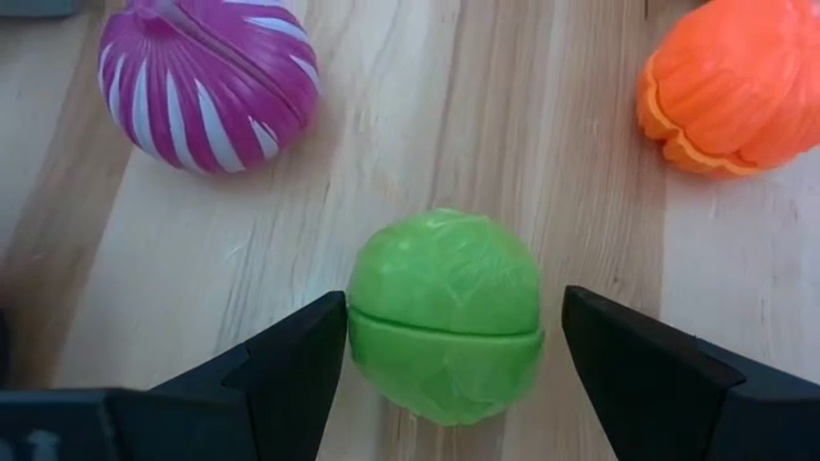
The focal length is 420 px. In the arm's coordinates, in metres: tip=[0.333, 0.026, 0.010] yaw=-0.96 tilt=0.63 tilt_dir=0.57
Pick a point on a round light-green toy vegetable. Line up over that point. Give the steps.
Round light-green toy vegetable: at (445, 314)
Spot straight below the gripper: (452, 307)
Offset right in the picture ≈ -0.004 m
Offset up in the picture ≈ -0.004 m
Picture right, in the arm's axes = (cos(yaw), sin(yaw)) = (cos(-0.96), sin(-0.96)) = (0.574, -0.819)
Picture up, in the arm's axes = (-sin(yaw), cos(yaw)) = (0.819, 0.574)
Move = offset right × picture right + offset up × picture up = -0.004 × (0.574, -0.819) + (-0.004) × (0.819, 0.574) = (-0.006, 0.001) m
Target = tip + move = (0.333, 0.026) + (-0.006, 0.001) = (0.327, 0.027) m
Length of the move = √((-0.006)² + 0.001²) = 0.006 m
Lined up before the move (within 0.02 m)? 0.006 < 0.02, so yes
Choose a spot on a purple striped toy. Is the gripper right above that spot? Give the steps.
Purple striped toy: at (212, 80)
Spot straight below the gripper: (452, 307)
Offset right in the picture ≈ -0.057 m
Offset up in the picture ≈ 0.049 m
Picture right, in the arm's axes = (cos(yaw), sin(yaw)) = (cos(-0.96), sin(-0.96)) = (0.574, -0.819)
Picture up, in the arm's axes = (-sin(yaw), cos(yaw)) = (0.819, 0.574)
Move = offset right × picture right + offset up × picture up = -0.057 × (0.574, -0.819) + 0.049 × (0.819, 0.574) = (0.007, 0.075) m
Target = tip + move = (0.333, 0.026) + (0.007, 0.075) = (0.340, 0.101) m
Length of the move = √(0.007² + 0.075²) = 0.075 m
Lined up (within 0.02 m)? 0.075 ≥ 0.02, so no
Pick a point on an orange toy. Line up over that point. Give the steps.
Orange toy: at (737, 82)
Spot straight below the gripper: (452, 307)
Offset right in the picture ≈ 0.074 m
Offset up in the picture ≈ 0.057 m
Picture right, in the arm's axes = (cos(yaw), sin(yaw)) = (cos(-0.96), sin(-0.96)) = (0.574, -0.819)
Picture up, in the arm's axes = (-sin(yaw), cos(yaw)) = (0.819, 0.574)
Move = offset right × picture right + offset up × picture up = 0.074 × (0.574, -0.819) + 0.057 × (0.819, 0.574) = (0.089, -0.028) m
Target = tip + move = (0.333, 0.026) + (0.089, -0.028) = (0.422, -0.002) m
Length of the move = √(0.089² + (-0.028)²) = 0.093 m
Lined up before the move (within 0.02 m)? 0.093 ≥ 0.02, so no
